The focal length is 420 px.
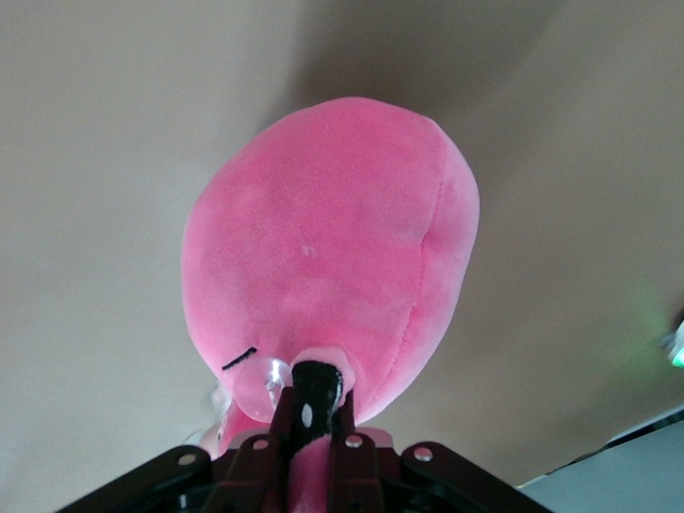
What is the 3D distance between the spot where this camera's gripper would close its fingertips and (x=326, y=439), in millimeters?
42

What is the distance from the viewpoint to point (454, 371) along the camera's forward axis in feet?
2.022

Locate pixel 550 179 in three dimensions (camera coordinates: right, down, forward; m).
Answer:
(0.194, -0.074, 0.386)

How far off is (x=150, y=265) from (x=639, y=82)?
19.74 inches

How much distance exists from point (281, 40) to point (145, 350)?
0.469 meters

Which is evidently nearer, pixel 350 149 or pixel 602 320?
pixel 350 149

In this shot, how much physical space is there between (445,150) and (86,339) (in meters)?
0.567

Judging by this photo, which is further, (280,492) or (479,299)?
(479,299)

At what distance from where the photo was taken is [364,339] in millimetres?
148

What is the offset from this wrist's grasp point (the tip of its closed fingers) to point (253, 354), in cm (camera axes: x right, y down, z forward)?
(-3.0, -1.6, 2.2)

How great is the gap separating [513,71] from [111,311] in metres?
0.526

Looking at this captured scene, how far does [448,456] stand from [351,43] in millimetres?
293

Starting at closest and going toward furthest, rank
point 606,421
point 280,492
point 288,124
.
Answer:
point 280,492 → point 288,124 → point 606,421

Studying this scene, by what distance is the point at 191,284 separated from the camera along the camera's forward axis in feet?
0.715

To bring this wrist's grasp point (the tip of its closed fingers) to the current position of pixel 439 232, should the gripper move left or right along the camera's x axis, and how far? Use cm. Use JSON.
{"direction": "right", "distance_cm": 5.3}

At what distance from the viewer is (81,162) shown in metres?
0.382

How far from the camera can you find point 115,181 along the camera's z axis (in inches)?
15.54

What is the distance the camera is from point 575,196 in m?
0.399

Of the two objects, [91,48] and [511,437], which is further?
[511,437]

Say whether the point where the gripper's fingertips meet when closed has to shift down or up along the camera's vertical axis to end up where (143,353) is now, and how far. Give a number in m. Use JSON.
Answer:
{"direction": "down", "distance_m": 0.077}

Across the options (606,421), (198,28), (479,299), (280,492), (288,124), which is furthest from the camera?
(606,421)

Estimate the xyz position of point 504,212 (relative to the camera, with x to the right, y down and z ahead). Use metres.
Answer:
(0.161, -0.046, 0.413)

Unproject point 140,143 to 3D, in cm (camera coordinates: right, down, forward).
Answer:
(-18.3, -10.2, 36.8)

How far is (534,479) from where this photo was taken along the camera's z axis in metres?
0.924

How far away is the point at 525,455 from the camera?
32.75 inches

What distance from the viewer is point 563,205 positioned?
0.407 metres

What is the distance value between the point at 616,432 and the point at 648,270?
1.459 feet
